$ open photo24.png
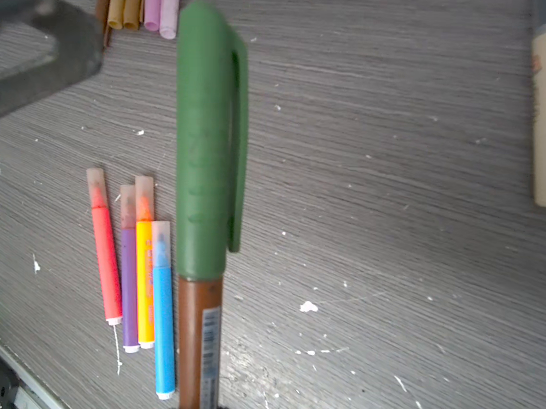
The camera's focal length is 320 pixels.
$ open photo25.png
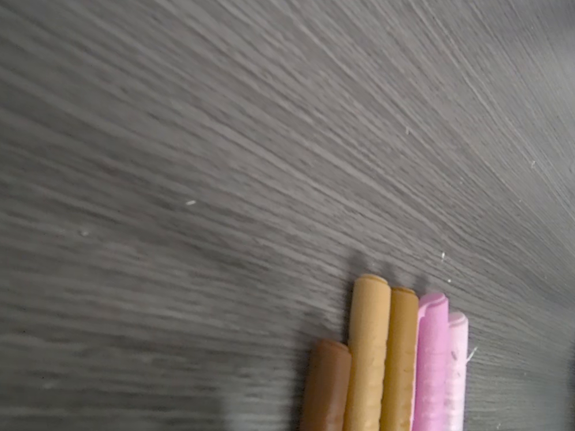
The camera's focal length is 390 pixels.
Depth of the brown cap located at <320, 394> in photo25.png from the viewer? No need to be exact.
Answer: about 108 millimeters
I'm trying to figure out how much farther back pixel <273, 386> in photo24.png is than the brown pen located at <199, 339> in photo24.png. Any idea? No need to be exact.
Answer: about 146 millimeters
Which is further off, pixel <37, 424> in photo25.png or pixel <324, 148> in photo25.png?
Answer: pixel <324, 148> in photo25.png
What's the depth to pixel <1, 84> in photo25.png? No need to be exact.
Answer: about 76 millimeters
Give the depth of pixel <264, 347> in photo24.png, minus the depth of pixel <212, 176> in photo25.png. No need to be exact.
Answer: 126 millimeters
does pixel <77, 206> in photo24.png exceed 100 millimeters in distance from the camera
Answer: yes
